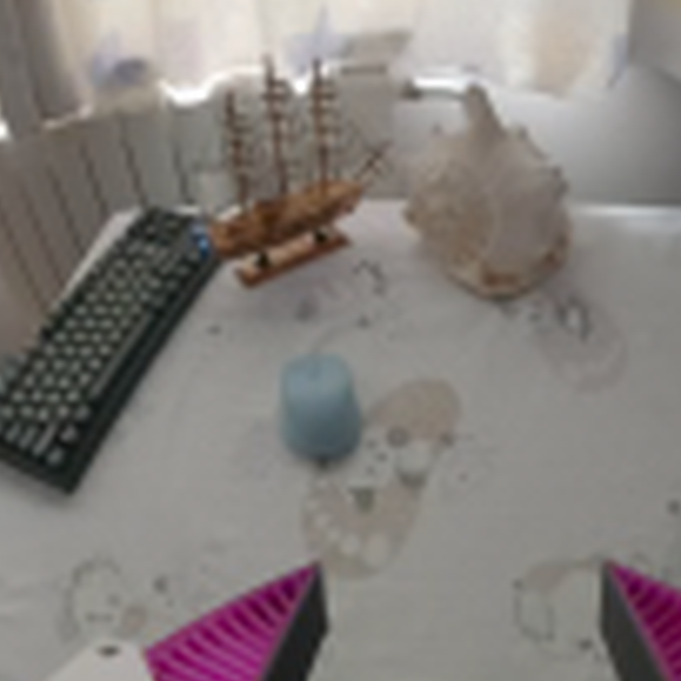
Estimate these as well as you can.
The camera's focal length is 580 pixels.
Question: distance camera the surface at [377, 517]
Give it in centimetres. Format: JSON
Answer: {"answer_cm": 41.7}

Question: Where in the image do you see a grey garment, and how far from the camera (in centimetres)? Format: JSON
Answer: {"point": null, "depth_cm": null}

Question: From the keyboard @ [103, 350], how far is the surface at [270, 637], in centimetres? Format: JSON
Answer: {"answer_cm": 45.4}

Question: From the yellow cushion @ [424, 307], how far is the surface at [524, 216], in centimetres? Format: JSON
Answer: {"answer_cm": null}

